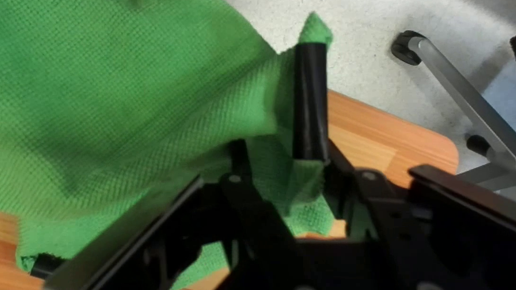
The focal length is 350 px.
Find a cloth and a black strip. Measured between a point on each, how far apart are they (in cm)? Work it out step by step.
Cloth: at (90, 86), depth ≈ 15.7 cm
Black strip: at (310, 100), depth ≈ 13.3 cm
Offset in the image plane ≈ 9.4 cm
Depth offset = 15.7 - 13.3 = 2.4 cm
Straight-line distance = √(offset in the image plane² + depth offset²) = √(9.4² + 2.4²) = 9.7 cm
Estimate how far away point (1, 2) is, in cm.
14.4
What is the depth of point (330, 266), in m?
0.088
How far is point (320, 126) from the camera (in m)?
0.134
